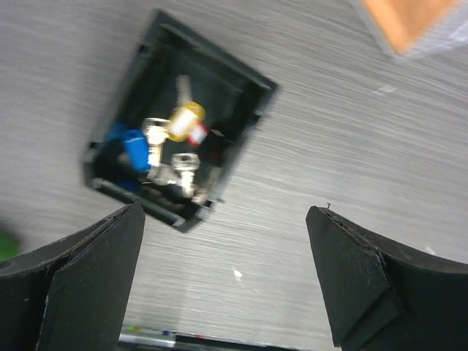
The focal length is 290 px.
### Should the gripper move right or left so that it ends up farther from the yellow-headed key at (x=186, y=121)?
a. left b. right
b

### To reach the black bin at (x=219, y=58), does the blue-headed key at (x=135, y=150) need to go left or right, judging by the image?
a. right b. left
a

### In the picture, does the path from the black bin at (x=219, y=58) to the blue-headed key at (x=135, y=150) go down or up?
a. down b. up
a

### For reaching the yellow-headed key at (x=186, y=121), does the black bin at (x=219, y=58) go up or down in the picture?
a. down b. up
a

